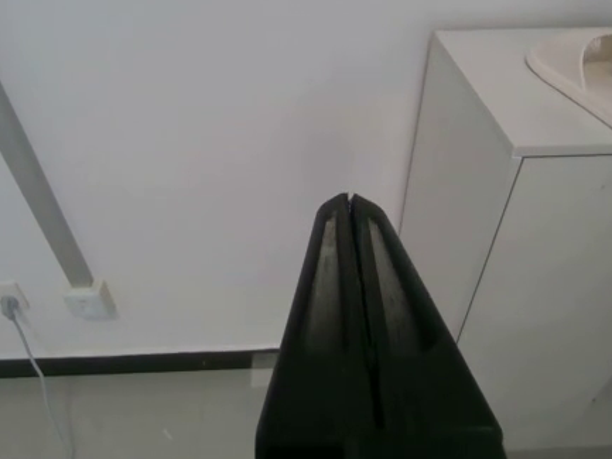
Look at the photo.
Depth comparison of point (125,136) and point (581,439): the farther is point (581,439).
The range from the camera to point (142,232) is 747 mm.
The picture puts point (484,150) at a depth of 415 mm.
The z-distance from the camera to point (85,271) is 793 mm.
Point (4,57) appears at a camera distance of 556 mm.
